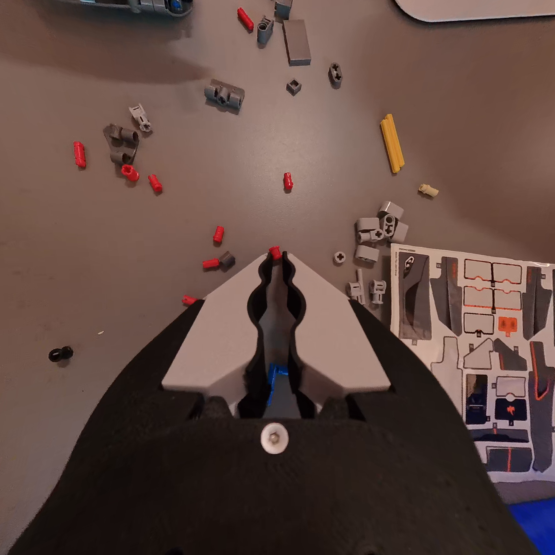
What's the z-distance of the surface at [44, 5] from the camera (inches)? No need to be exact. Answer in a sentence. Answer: The depth of the surface at [44, 5] is 6 inches.
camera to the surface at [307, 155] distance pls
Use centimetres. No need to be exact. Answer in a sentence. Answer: Along the camera's viewing axis, the surface at [307, 155] is 17 centimetres out.
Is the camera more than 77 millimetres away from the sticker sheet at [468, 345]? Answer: Yes.
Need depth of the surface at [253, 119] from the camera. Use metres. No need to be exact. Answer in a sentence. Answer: The surface at [253, 119] sits 0.16 metres from the camera.
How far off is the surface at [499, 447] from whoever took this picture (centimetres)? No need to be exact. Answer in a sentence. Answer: The surface at [499, 447] appears at a camera distance of 15 centimetres.
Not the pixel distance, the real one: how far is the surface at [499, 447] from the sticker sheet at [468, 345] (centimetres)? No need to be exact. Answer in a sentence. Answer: The distance from the surface at [499, 447] to the sticker sheet at [468, 345] is 7 centimetres.
